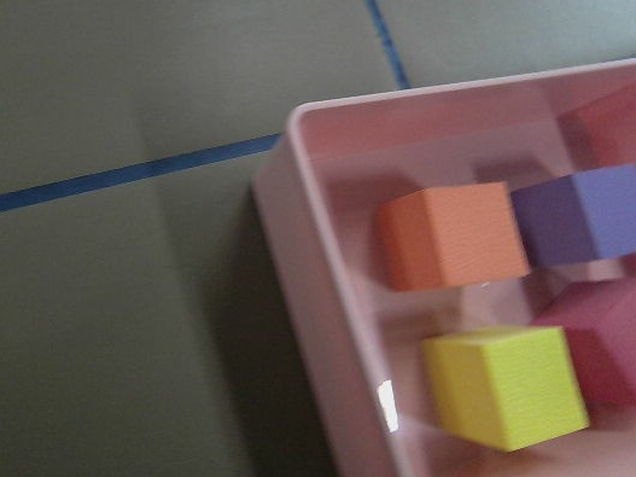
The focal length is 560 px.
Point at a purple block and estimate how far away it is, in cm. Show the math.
Pixel: (576, 217)
Opposite edges: (572, 173), (585, 259)
Span in the image = sqrt((585 - 572)**2 + (259 - 173)**2) = 87 px
Physical span ~ 5.9 cm
Distance = focal length * physical span / span in the image = 560 * 5.9 / 87 = 38.0 cm
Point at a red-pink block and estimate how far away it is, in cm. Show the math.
Pixel: (594, 313)
Opposite edges: (583, 283), (583, 396)
Span in the image = 396 - 283 = 113 px
Physical span ~ 7.9 cm
Distance = focal length * physical span / span in the image = 560 * 7.9 / 113 = 39.2 cm
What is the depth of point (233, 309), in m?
0.350
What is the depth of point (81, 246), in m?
0.334
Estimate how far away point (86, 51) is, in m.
0.363
